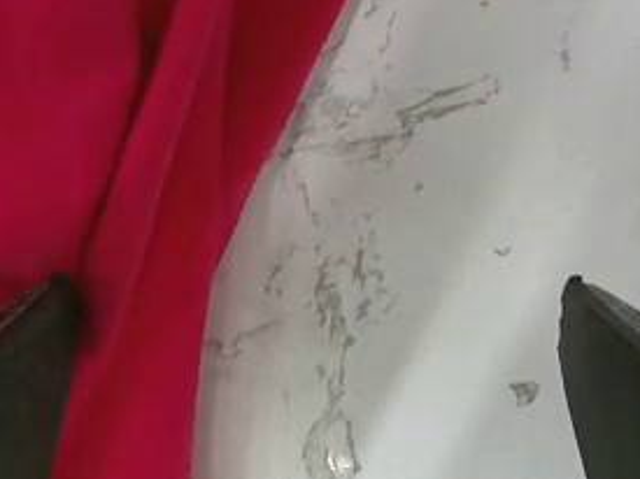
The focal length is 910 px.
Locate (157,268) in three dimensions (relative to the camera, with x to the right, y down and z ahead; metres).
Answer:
(-0.028, 0.005, 0.157)

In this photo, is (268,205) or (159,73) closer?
(159,73)

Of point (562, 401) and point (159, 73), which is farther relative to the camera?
point (562, 401)

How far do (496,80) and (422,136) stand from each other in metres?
0.02

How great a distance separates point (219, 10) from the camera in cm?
14.4

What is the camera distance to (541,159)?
0.535 ft

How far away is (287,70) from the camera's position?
15.7 centimetres

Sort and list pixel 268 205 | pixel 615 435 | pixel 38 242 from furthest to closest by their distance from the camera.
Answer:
1. pixel 268 205
2. pixel 38 242
3. pixel 615 435

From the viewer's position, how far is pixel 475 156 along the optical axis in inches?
6.48

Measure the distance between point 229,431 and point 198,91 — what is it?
0.07 metres

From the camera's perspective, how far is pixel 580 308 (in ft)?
0.47

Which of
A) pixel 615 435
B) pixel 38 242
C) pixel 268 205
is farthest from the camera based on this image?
pixel 268 205

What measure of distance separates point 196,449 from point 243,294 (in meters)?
0.03

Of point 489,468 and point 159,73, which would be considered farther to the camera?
point 489,468

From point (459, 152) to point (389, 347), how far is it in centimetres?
4.0

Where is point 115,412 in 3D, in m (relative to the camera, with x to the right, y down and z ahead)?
(-0.036, 0.030, 0.161)

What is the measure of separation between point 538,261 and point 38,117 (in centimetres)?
9.1

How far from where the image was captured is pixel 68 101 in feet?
0.47

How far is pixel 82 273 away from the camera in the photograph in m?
0.15

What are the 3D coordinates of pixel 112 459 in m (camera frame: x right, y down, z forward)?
(-0.036, 0.038, 0.163)

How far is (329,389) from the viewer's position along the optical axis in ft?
0.59

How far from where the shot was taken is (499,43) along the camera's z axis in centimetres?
15.9

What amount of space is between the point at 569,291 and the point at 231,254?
63mm
